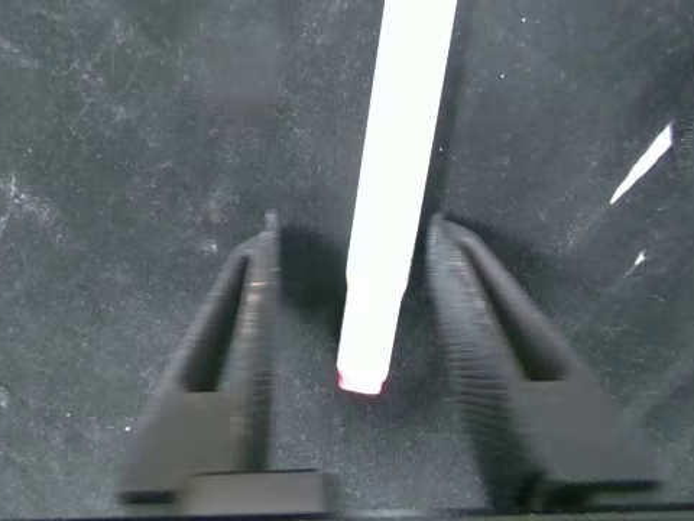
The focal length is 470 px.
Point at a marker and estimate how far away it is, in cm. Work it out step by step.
Location: (388, 188)
Edges: (358, 188), (422, 199)
Span in pixels = √((422 − 358)² + (199 − 188)²) = 65 px
Real span ≈ 1.7 cm
Distance = focal length × real span / span in pixels = 470 × 1.7 / 65 = 12.3 cm
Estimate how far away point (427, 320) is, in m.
0.129
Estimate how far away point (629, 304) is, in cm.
12.3
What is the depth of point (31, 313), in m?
0.139
